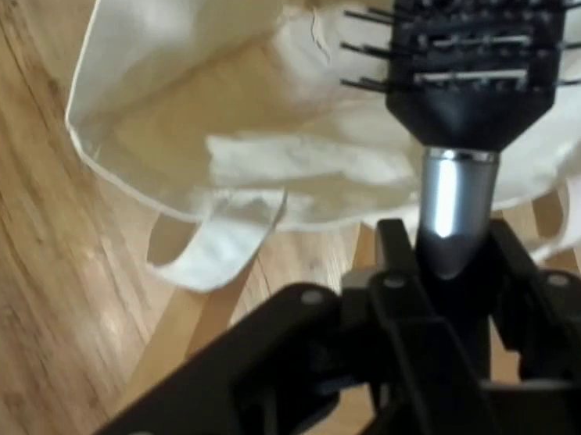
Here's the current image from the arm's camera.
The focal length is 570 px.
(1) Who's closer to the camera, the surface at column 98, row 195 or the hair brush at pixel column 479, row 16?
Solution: The hair brush at pixel column 479, row 16 is nearer the lens.
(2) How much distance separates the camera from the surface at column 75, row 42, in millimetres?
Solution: It's roughly 1142 mm from the lens.
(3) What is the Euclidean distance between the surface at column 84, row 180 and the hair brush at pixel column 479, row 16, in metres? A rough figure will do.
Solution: I'd say 1.28 m.
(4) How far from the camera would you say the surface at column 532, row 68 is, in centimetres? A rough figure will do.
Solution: Depth: 13 cm.
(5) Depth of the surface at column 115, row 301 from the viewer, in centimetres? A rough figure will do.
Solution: That's 148 cm.
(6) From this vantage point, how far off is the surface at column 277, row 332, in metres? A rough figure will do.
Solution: Around 0.11 m.
